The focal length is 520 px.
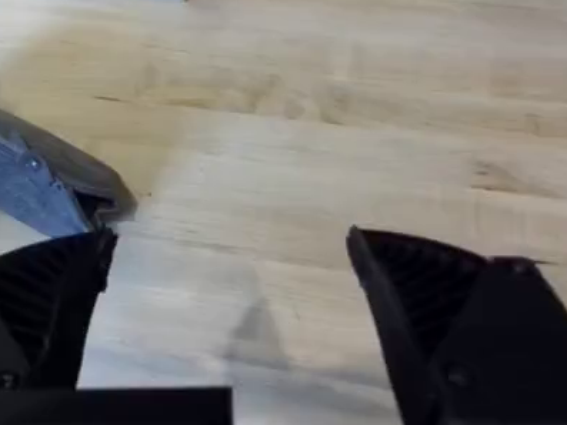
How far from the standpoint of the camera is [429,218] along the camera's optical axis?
0.471 metres

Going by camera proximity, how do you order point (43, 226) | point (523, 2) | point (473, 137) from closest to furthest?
point (43, 226) < point (473, 137) < point (523, 2)

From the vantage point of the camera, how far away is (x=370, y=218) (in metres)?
0.472

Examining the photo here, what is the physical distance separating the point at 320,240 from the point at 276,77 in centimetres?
16.9

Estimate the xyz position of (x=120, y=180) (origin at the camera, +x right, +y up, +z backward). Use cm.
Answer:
(-15.5, 3.1, -48.3)

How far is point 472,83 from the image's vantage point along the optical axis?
19.88 inches

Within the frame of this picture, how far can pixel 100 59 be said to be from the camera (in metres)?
0.525

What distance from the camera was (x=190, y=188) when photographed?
19.08 inches

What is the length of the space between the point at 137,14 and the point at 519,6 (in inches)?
15.00

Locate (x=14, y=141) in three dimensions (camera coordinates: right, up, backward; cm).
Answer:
(-21.4, 5.6, -39.6)

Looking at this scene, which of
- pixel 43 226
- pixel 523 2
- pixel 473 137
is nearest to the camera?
pixel 43 226

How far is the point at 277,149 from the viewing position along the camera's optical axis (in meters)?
0.493

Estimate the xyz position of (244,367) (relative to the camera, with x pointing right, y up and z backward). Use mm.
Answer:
(-33, -130, -441)

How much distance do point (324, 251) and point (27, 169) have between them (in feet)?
0.847

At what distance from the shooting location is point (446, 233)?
467 millimetres

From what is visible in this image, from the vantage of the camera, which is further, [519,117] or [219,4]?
[219,4]

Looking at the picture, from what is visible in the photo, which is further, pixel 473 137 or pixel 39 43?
pixel 39 43

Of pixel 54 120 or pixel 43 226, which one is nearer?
pixel 43 226

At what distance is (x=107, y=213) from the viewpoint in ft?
1.573

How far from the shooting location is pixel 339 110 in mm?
502

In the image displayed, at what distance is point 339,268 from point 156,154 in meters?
0.203

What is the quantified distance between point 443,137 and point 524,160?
70mm

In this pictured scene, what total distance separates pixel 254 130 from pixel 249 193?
0.063m
